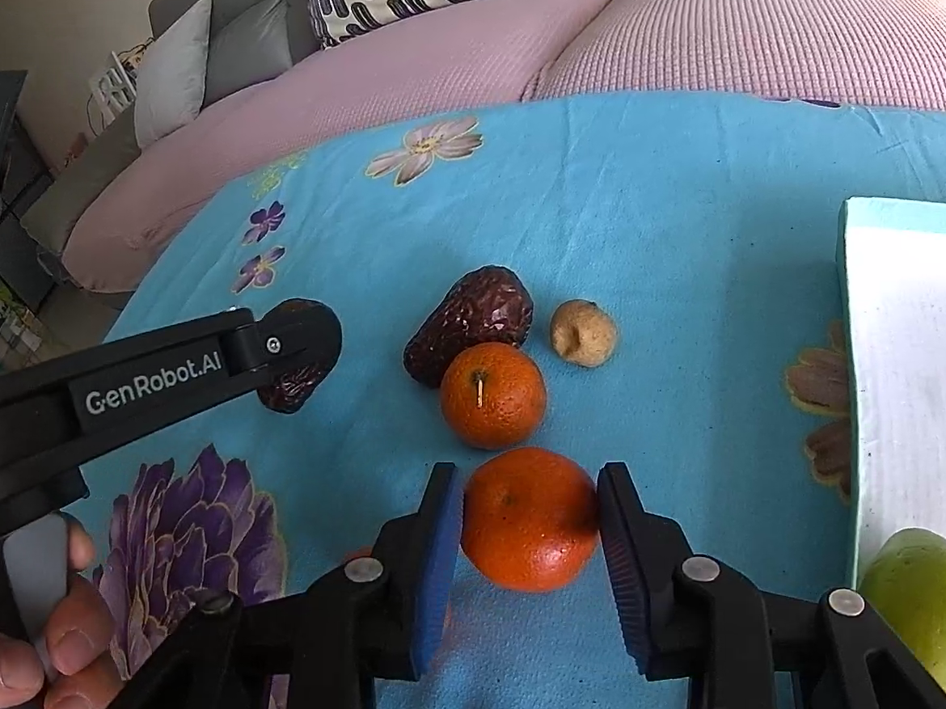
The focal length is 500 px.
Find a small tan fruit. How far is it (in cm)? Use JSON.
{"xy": [583, 331], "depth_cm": 16.8}
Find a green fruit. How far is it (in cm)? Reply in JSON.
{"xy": [920, 584], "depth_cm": 7.4}
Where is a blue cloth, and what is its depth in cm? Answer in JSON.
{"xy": [682, 211], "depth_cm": 21.1}
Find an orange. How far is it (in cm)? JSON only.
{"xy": [529, 536], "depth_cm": 11.1}
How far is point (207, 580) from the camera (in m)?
0.162
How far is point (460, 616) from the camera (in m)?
0.134
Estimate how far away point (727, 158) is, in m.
0.223
